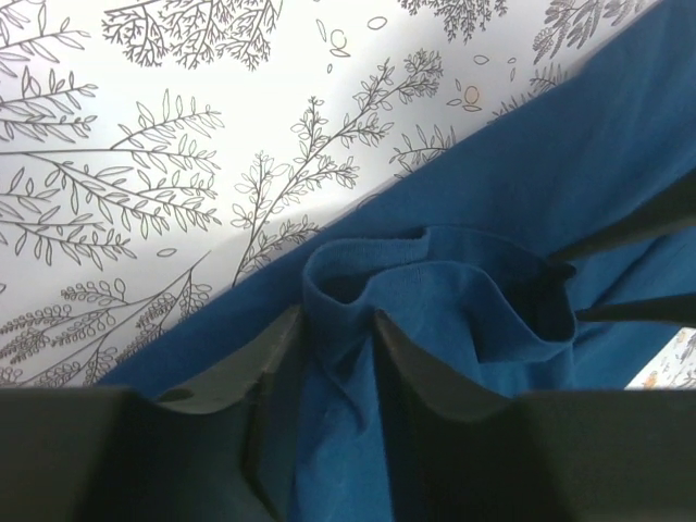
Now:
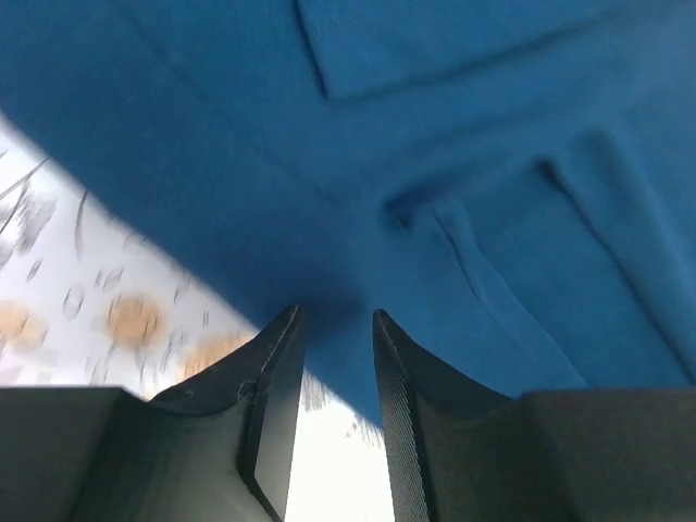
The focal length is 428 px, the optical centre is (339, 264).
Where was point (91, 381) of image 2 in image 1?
hidden
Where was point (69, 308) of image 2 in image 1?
hidden
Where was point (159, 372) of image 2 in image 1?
hidden
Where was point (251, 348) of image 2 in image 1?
on the gripper
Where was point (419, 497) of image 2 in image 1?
on the gripper
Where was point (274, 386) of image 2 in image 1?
on the gripper
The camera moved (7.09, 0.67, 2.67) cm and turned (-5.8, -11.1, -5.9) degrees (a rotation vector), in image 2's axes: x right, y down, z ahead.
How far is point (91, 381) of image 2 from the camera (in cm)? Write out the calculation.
Same point in image 1: hidden, so can't triangulate
Estimated depth ≈ 15.1 cm
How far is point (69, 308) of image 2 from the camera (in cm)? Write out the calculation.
Same point in image 1: hidden, so can't triangulate
Estimated depth ≈ 13.8 cm
